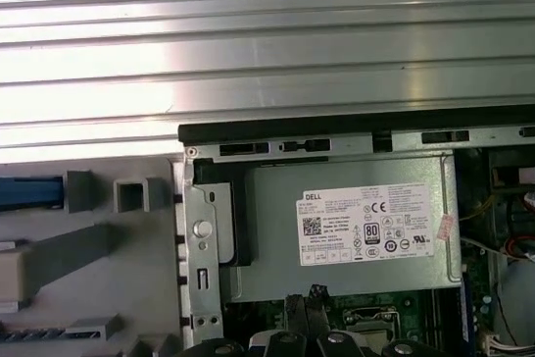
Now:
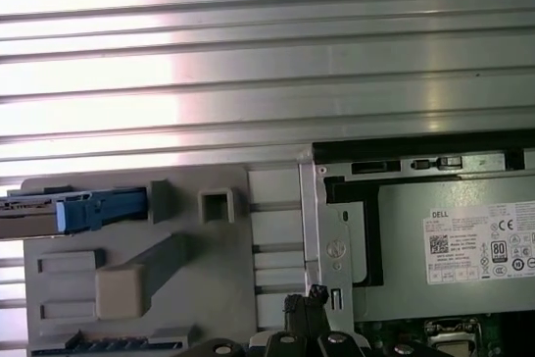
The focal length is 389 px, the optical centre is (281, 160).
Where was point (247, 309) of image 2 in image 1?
[171, 300]
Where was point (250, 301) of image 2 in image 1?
[173, 292]
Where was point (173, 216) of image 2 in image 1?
[96, 206]
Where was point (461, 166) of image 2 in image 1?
[328, 148]
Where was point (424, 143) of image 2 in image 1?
[290, 125]
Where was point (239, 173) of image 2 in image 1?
[162, 163]
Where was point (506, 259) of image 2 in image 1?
[378, 241]
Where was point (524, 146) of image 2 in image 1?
[391, 129]
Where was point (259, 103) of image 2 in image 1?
[184, 95]
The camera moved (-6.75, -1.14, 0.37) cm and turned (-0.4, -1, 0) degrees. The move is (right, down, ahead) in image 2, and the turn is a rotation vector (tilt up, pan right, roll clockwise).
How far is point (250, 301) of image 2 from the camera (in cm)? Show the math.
In image 1: (173, 292)
Lens distortion: small
Without the rotation = (173, 292) rotated by (0.4, 1, 0) degrees = (181, 288)
Shift in x = 181 - 250 = -69 px
Pixels from centre = 181 - 281 = -100 px
Depth = (focal length * move right - pixels from centre * move ahead) / shift = (389 * (-6.75) - (-100) * 0.37) / (-69) = (-2625.75 - (-37)) / (-69) = -2588.75 / (-69) = 37.5 cm
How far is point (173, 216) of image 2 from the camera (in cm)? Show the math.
In image 1: (96, 206)
Lens distortion: small
Without the rotation = (96, 206) rotated by (0.4, 1, 0) degrees = (104, 203)
Shift in x = 104 - 173 = -69 px
Pixels from centre = 104 - 281 = -177 px
Depth = (focal length * move right - pixels from centre * move ahead) / shift = (389 * (-6.75) - (-177) * 0.37) / (-69) = (-2625.75 - (-65.49)) / (-69) = -2560.26 / (-69) = 37.1 cm
